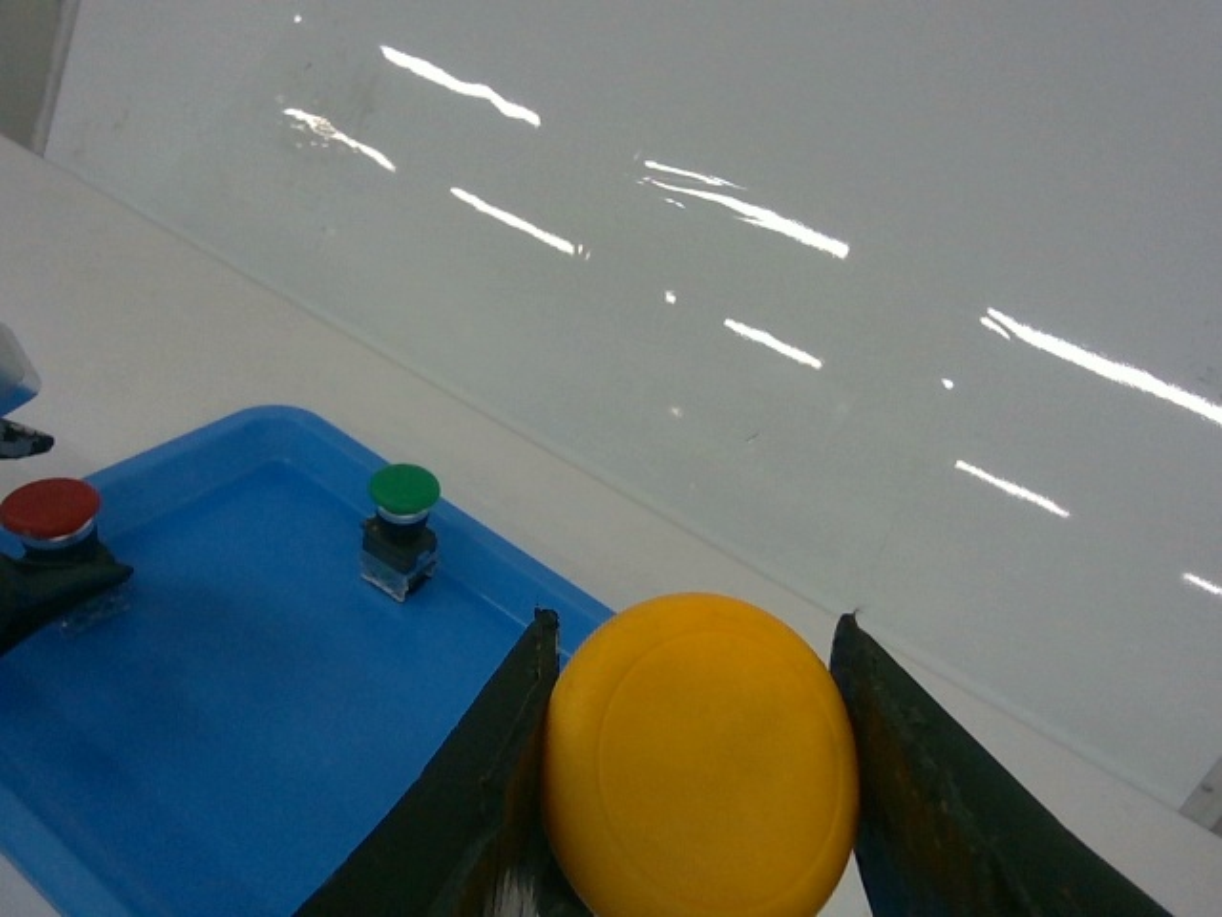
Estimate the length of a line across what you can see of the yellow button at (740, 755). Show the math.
Actual size ≈ 3.3 cm
Opposite edges: (545, 755), (854, 755)
Apparent size = 854 - 545 = 309 px
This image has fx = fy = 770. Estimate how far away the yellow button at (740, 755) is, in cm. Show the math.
Depth = focal length × actual size / apparent size = 770 × 3.3 / 309 = 8.2 cm
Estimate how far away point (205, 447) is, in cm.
46.7
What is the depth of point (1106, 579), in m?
0.50
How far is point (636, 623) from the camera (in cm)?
8.8
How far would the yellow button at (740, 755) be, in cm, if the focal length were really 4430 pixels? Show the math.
Depth = focal length × actual size / apparent size = 4430 × 3.3 / 309 = 47.3 cm
